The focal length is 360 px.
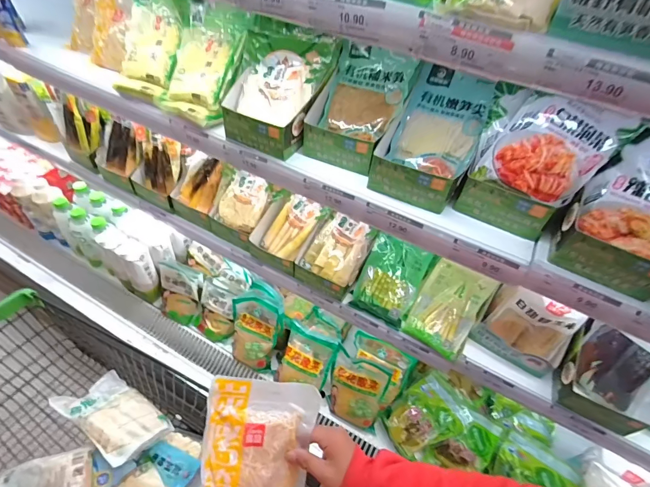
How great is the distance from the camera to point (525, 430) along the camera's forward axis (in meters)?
0.89

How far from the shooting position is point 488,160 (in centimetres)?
55.3

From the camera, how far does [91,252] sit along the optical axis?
1.17m

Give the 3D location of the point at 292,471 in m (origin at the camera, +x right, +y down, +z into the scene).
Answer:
(-0.044, 0.309, 0.487)

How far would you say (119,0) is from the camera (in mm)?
793

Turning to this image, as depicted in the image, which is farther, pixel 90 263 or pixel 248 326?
pixel 90 263

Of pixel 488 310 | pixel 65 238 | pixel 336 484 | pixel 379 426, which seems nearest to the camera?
pixel 336 484

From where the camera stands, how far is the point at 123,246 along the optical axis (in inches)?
41.54

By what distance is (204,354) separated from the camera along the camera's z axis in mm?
1105

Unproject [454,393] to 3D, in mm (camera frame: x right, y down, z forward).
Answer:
(354, 411, 981)

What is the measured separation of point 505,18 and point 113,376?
1.15 m

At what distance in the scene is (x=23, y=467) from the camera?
82.0 centimetres

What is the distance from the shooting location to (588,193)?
1.687 feet

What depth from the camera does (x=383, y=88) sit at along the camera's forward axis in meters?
0.66

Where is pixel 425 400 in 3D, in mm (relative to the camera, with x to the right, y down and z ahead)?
(273, 426, 975)

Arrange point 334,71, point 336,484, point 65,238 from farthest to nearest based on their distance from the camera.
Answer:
point 65,238, point 334,71, point 336,484

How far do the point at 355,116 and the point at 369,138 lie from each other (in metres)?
0.06

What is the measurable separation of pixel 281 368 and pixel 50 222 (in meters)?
0.92

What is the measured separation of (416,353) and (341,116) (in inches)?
20.79

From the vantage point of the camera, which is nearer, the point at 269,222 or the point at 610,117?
the point at 610,117

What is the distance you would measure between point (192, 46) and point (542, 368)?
938 mm

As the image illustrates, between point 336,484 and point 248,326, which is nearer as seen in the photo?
point 336,484

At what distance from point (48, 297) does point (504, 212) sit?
1382 mm
